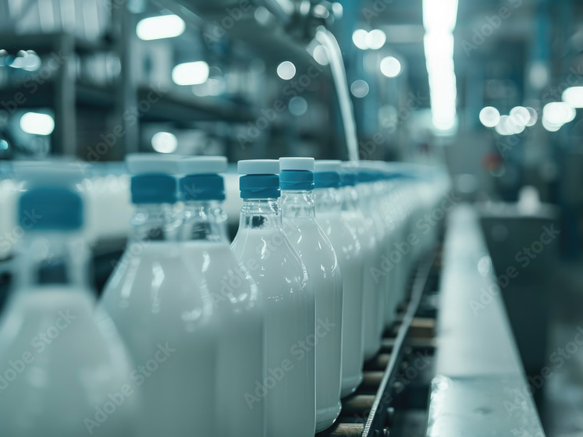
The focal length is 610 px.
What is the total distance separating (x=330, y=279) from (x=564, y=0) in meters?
7.82

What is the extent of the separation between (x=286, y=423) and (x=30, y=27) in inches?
133

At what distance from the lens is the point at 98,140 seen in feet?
20.9

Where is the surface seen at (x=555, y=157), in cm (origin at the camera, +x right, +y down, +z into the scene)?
(348, -81, 791)

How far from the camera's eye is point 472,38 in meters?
8.38

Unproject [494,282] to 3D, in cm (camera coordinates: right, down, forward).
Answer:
(68, 21, 202)

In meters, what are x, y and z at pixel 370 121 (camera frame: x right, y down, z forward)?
(0.50, -0.62, 3.90)

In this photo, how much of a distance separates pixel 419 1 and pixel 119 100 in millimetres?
1875

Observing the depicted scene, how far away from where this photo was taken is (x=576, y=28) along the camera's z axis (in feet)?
27.7

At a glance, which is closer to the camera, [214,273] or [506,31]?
[214,273]

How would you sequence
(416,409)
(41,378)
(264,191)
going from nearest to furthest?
1. (41,378)
2. (264,191)
3. (416,409)

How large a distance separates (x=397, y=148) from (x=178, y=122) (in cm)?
244

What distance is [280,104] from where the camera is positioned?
22.5 ft

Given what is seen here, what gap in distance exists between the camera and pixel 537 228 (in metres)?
4.59

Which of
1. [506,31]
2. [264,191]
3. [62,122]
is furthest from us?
[506,31]

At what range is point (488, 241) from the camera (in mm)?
4804

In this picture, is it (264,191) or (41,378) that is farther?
(264,191)

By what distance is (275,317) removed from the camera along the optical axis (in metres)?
0.61

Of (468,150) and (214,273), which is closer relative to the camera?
(214,273)

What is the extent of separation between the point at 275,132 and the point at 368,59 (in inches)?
114

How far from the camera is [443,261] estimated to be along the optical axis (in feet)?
8.41

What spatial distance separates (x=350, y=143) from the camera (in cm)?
209

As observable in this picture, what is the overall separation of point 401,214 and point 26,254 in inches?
46.3
